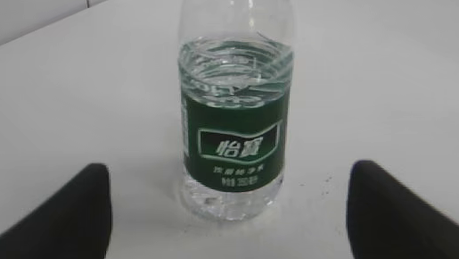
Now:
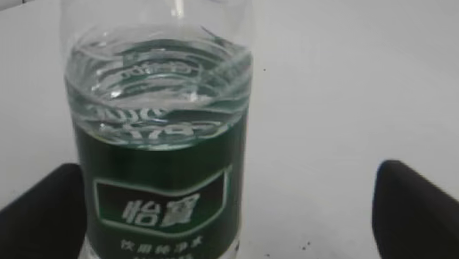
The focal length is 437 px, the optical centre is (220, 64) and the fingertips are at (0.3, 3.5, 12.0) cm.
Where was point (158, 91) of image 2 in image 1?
[235, 75]
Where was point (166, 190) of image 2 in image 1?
[243, 134]
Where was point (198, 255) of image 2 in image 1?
[261, 177]
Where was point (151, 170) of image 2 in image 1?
[234, 121]
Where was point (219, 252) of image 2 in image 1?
[273, 176]
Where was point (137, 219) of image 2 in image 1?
[225, 152]
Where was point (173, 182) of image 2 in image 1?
[248, 129]
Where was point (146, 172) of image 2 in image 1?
[229, 122]
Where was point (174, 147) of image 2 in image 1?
[249, 107]
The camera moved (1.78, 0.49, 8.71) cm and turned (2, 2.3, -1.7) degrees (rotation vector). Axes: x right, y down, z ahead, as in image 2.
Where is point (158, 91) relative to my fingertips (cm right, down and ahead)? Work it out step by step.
In image 1: (235, 75)
Lens distortion: small
Without the rotation = (235, 75) rotated by (-2, -2.3, 1.7) degrees = (217, 90)
Parallax in x = 217 - 158 = 59 px
Pixels from centre = 217 - 220 = -3 px
Depth = (focal length · move right - pixels from centre · move ahead) / parallax = (437 · 1.78 - (-3) · 8.71) / 59 = (777.86 - (-26.13)) / 59 = 803.99 / 59 = 13.6 cm
Right of the camera = (x - centre x) · depth / focal length = (158 - 220) · 13.6 / 437 = -1.9 cm
Down from the camera = (y - centre y) · depth / focal length = (91 - 64) · 13.6 / 437 = 0.8 cm
Offset = (right, down, depth) - fingertips = (-1.9, 0.8, 13.6) - (0.3, 3.5, 12.0) = (-2.2, -2.7, 1.6) cm
Between the fingers? no
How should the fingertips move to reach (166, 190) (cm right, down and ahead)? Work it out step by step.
In image 1: (243, 134)
Lens distortion: small
Without the rotation = (243, 134) rotated by (-2, -2.3, 1.7) degrees = (223, 150)
Parallax in x = 223 - 166 = 57 px
Pixels from centre = 223 - 220 = 3 px
Depth = (focal length · move right - pixels from centre · move ahead) / parallax = (437 · 1.78 - 3 · 8.71) / 57 = (777.86 - 26.13) / 57 = 751.73 / 57 = 13.2 cm
Right of the camera = (x - centre x) · depth / focal length = (166 - 220) · 13.2 / 437 = -1.6 cm
Down from the camera = (y - centre y) · depth / focal length = (190 - 64) · 13.2 / 437 = 3.8 cm
Offset = (right, down, depth) - fingertips = (-1.6, 3.8, 13.2) - (0.3, 3.5, 12.0) = (-1.9, 0.3, 1.2) cm
Between the fingers? maybe
